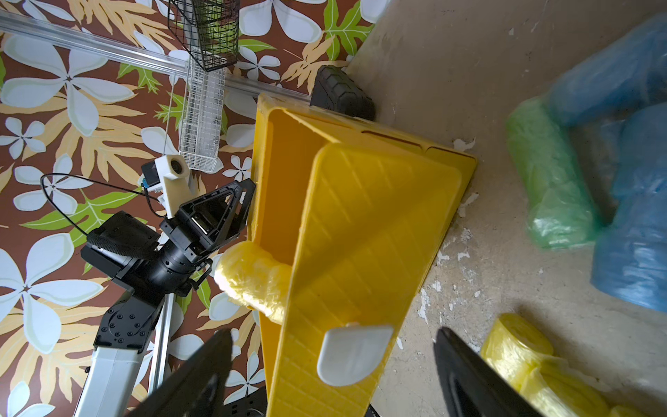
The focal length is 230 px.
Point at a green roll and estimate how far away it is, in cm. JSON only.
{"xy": [563, 216], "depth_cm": 16.0}
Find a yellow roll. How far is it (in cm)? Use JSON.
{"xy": [253, 278], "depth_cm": 17.7}
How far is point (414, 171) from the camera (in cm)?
8.8
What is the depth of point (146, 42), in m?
0.647
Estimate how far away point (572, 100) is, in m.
0.158
